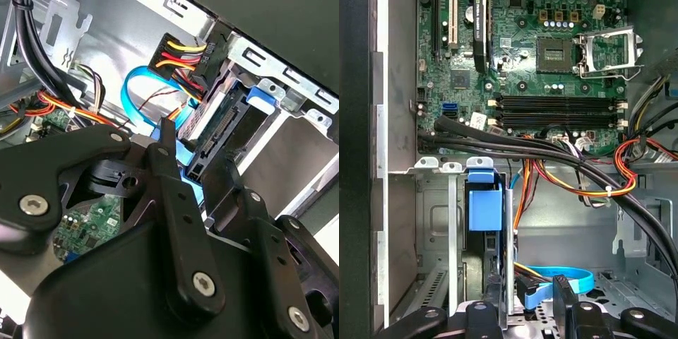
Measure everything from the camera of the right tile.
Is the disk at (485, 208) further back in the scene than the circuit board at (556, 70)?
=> Nope.
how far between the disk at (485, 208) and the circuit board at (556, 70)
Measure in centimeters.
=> Around 21.4 cm.
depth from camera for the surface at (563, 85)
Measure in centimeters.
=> Close to 32.7 cm.
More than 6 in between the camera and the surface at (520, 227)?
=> Yep.
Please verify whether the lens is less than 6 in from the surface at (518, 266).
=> Nope.
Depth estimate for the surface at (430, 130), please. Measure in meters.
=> It's roughly 0.318 m from the lens.
